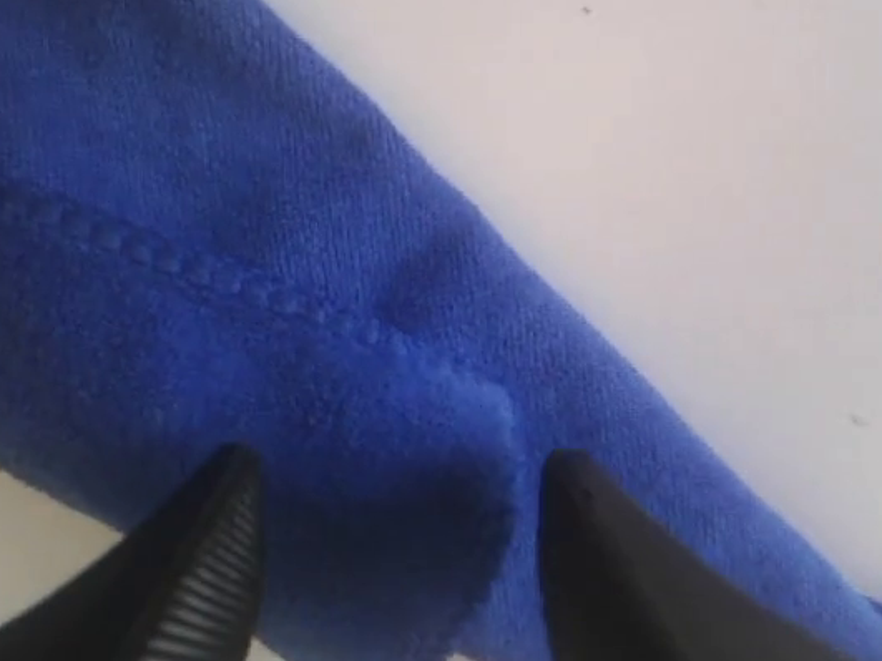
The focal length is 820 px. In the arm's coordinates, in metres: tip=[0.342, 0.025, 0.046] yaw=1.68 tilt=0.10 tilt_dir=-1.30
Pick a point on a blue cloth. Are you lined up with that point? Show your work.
Blue cloth: pixel (158, 244)
Spot straight below the gripper: (413, 483)
Error right in the picture ≈ -0.042 m
Error up in the picture ≈ 0.035 m
Picture right, in the arm's axes = (cos(yaw), sin(yaw)) = (cos(1.68), sin(1.68)) = (-0.109, 0.994)
Picture up, in the arm's axes = (-sin(yaw), cos(yaw)) = (-0.994, -0.109)
Move = error right × picture right + error up × picture up = -0.042 × (-0.109, 0.994) + 0.035 × (-0.994, -0.109) = (-0.030, -0.046) m
Goal = tip + move = (0.342, 0.025) + (-0.030, -0.046) = (0.312, -0.021) m
Length of the move = √((-0.030)² + (-0.046)²) = 0.055 m
Lined up (within 0.02 m)? 0.055 ≥ 0.02, so no
